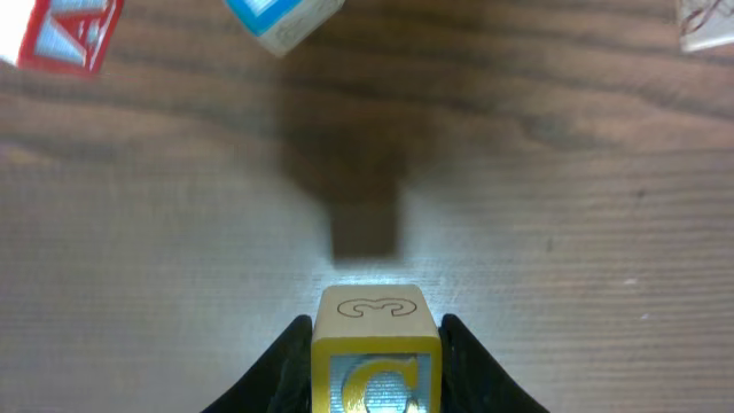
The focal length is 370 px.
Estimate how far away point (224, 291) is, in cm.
14.2
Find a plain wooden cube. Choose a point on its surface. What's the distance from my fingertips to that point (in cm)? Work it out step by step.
Where the fingertips would meet: at (365, 339), depth ≈ 9.5 cm
Plain wooden cube: at (375, 345), depth ≈ 7.9 cm
Forward = object depth − fingertip depth = 7.9 − 9.5 = -1.6 cm
Right of the fingertips ≈ 0.2 cm
Down from the fingertips ≈ -0.4 cm
Distance = √(forward² + right² + down²) = √((-1.6)² + 0.2² + (-0.4)²) = 1.7 cm
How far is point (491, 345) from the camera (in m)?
0.151
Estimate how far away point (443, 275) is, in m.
0.144
